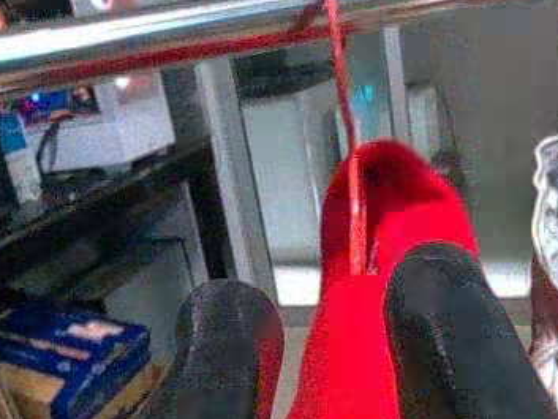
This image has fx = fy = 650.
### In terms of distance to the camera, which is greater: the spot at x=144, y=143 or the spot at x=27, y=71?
the spot at x=144, y=143

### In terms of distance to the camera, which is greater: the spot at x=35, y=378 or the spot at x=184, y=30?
the spot at x=35, y=378

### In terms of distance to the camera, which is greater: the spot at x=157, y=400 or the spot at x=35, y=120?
the spot at x=35, y=120

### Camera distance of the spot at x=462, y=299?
3.2in

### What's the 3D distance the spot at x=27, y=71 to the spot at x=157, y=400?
7.0in

